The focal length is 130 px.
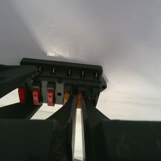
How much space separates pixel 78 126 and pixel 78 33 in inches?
3.49

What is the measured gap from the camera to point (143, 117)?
0.21 m

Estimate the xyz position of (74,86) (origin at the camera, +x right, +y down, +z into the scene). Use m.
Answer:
(-0.006, 0.006, 0.144)

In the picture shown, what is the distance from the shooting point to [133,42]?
134 mm

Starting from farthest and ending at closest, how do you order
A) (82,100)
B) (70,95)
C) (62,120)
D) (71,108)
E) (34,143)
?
(70,95)
(82,100)
(71,108)
(62,120)
(34,143)

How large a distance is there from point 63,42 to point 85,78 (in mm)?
45

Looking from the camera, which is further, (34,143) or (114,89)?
(114,89)

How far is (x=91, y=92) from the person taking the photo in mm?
147

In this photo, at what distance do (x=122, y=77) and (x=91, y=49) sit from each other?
0.05 meters

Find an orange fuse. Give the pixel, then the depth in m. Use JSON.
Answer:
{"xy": [79, 98], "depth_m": 0.133}

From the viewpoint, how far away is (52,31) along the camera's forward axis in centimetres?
12.9

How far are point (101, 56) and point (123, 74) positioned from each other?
39 millimetres

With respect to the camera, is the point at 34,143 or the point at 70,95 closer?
the point at 34,143

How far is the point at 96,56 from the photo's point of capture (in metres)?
0.14

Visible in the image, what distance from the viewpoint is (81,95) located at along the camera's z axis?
0.457 ft

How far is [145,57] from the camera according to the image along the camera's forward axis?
0.473 ft

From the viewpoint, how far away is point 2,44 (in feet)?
0.46

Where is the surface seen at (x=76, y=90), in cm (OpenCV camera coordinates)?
(-0.4, 1.1, 14.7)
